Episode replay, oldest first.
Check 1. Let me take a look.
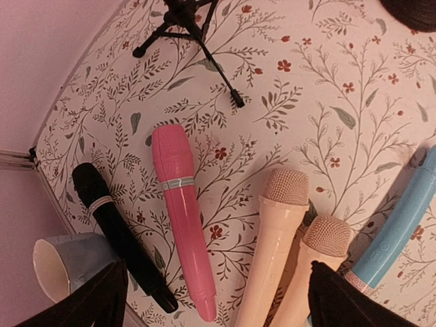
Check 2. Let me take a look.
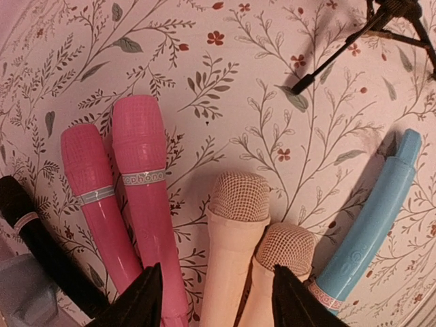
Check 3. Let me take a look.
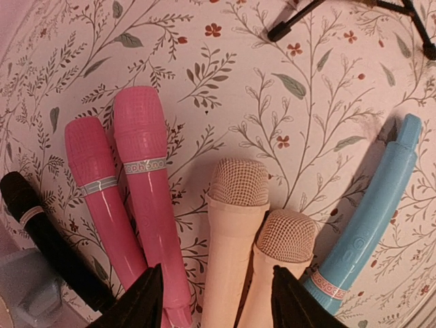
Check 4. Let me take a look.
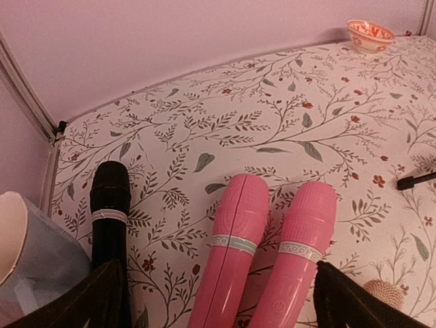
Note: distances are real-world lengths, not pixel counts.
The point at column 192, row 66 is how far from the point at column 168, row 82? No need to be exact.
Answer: about 7 cm
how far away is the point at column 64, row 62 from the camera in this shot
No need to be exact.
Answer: about 33 cm
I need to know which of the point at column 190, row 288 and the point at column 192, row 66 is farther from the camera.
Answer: the point at column 192, row 66
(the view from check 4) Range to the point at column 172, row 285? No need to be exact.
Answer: about 19 cm
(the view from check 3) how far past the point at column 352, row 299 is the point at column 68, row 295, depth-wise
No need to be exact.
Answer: about 6 cm
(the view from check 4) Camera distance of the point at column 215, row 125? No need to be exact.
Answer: about 31 cm
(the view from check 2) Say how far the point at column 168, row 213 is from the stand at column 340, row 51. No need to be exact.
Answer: about 20 cm
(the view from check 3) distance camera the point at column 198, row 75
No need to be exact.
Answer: about 20 cm
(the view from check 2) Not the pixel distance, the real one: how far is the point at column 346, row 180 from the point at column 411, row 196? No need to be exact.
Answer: about 8 cm
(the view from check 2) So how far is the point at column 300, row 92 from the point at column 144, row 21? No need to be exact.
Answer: about 17 cm
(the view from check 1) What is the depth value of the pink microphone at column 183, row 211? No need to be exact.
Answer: about 24 cm
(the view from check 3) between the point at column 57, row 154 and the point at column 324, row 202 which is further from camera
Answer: the point at column 57, row 154
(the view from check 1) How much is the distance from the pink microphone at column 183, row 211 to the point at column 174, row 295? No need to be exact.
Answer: about 13 cm
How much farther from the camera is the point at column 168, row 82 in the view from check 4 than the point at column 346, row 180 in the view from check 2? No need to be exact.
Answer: 22 cm
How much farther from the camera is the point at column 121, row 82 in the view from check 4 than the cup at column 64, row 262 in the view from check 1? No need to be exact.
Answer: 21 cm
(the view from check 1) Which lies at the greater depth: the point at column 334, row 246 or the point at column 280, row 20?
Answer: the point at column 280, row 20
